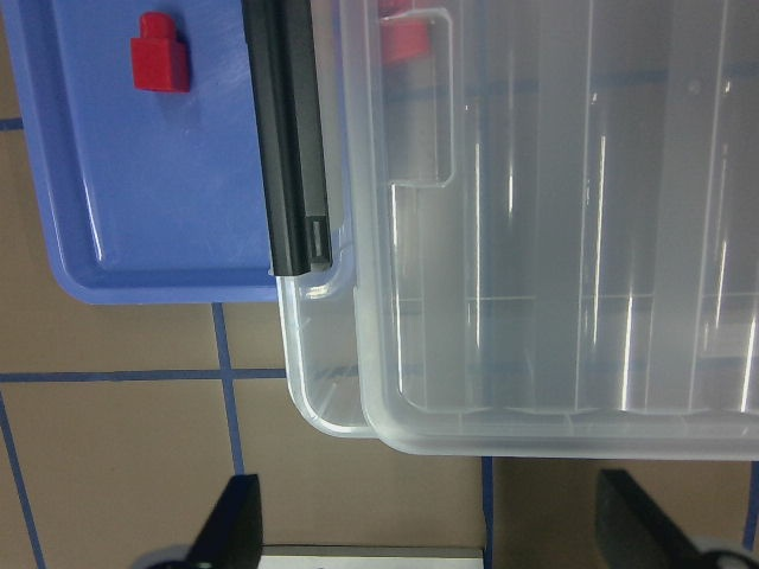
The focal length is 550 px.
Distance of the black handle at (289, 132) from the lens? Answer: 26.3 centimetres.
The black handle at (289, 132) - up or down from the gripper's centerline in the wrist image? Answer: Up.
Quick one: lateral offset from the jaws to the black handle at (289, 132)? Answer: 5.7 centimetres left.
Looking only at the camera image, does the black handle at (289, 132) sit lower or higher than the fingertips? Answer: Higher.
